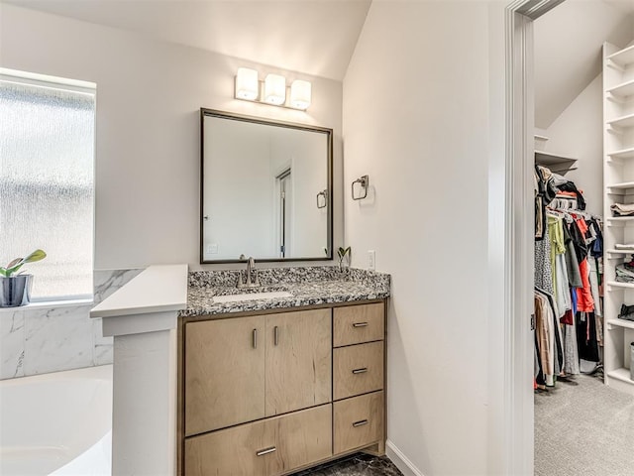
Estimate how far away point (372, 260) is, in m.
1.946
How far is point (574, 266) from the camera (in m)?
2.475
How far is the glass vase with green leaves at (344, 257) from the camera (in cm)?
223.8
